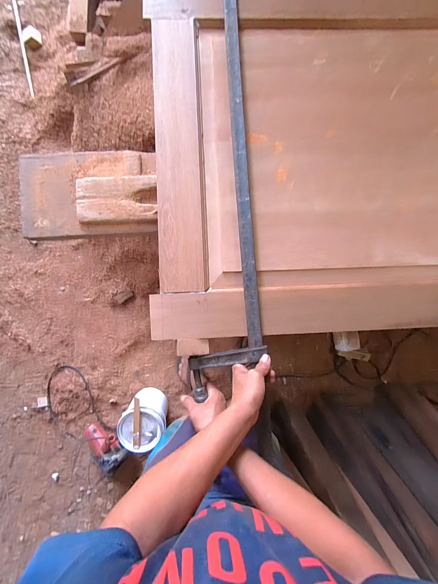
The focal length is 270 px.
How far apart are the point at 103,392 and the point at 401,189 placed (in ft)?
4.424

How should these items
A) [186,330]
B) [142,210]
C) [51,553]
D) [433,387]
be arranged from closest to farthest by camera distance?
[51,553], [186,330], [142,210], [433,387]

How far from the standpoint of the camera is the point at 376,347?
4.900ft

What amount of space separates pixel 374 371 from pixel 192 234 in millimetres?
1319

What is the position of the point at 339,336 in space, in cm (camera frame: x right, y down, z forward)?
(27.3, 10.1, 64.1)

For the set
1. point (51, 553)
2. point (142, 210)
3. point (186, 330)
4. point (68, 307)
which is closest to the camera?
point (51, 553)

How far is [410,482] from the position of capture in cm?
110.1

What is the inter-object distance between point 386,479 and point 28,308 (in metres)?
1.671

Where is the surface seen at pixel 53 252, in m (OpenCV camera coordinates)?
(-0.791, -0.190, 1.221)

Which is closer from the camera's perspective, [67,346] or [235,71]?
[235,71]

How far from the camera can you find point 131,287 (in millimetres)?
1229

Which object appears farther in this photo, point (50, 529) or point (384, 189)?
point (50, 529)

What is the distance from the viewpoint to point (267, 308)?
0.592 meters

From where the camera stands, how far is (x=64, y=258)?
4.034 ft

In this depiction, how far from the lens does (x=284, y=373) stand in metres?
1.388

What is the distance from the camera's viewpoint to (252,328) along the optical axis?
22.48 inches

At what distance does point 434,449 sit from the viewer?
1243mm

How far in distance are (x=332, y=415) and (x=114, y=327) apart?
112.7 cm

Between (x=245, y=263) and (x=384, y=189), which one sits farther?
(x=384, y=189)

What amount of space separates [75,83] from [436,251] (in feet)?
4.105

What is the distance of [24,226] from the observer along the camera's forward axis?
60.4 cm

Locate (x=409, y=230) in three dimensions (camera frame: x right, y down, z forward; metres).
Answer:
(0.425, -0.141, 0.635)

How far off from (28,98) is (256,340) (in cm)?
146.3
